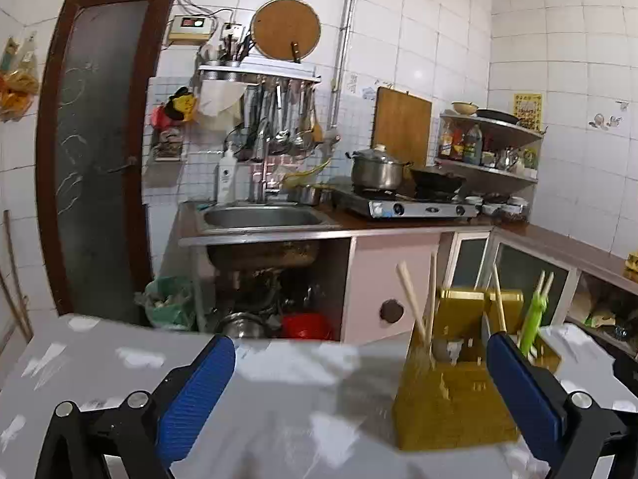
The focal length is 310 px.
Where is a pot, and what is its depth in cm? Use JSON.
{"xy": [376, 171], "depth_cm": 132.1}
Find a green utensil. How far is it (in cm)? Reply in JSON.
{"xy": [532, 317], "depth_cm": 30.2}
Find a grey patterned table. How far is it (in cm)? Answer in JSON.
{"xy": [280, 411], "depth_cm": 30.8}
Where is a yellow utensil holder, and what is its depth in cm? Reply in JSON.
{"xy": [451, 406], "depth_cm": 25.3}
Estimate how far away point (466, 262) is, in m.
1.576
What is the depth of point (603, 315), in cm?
112.5
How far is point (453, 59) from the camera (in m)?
1.797
